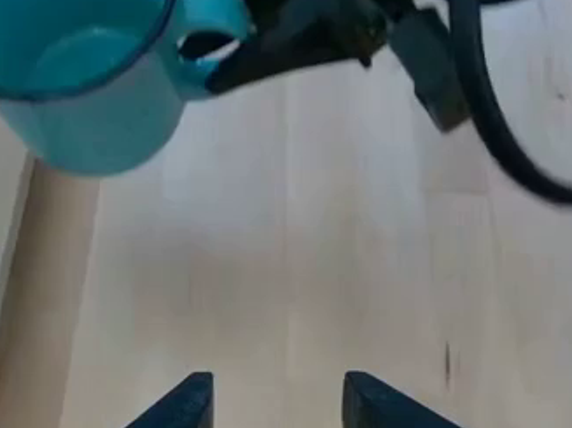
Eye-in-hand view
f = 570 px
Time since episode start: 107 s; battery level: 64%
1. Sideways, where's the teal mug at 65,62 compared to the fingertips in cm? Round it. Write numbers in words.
left by nine centimetres
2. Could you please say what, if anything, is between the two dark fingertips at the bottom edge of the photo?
Nothing is between them; they are open and empty.
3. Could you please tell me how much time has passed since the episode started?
107 s
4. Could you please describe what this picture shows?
A close, slightly blurry view over a pale wooden surface shows a teal mug with a dark rim at the upper left, black mechanical parts and a cable at the top, and two dark gripper fingertips at the bottom.
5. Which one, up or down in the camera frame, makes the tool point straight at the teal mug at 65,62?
up
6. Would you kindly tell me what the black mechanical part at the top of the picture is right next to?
It is right next to the handle of a teal mug.
